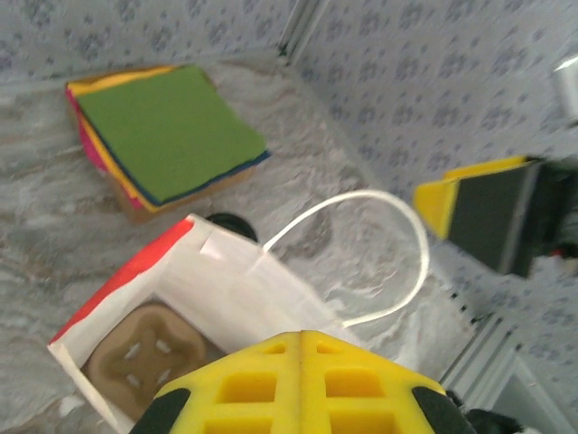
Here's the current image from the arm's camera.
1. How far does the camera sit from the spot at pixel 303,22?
approximately 76.3 centimeters
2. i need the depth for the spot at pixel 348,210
approximately 66.0 centimeters
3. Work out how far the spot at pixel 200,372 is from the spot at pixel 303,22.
approximately 83.0 centimeters
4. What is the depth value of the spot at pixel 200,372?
approximately 6.9 centimeters
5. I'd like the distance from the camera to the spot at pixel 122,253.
approximately 46.3 centimeters
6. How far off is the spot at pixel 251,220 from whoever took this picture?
approximately 56.6 centimeters
